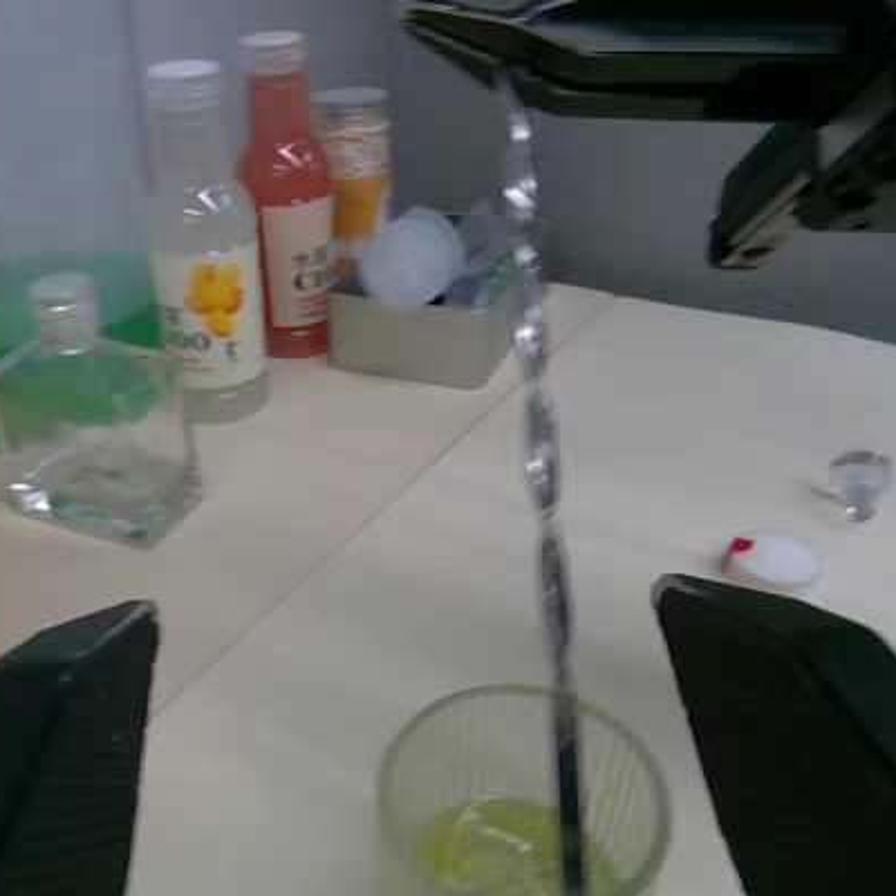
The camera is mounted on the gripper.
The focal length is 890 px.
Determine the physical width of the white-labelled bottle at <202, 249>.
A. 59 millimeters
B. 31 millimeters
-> A
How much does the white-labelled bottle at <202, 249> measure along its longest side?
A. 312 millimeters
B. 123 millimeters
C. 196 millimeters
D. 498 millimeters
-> C
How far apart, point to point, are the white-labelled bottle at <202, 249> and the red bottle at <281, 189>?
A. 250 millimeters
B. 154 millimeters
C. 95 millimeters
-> C
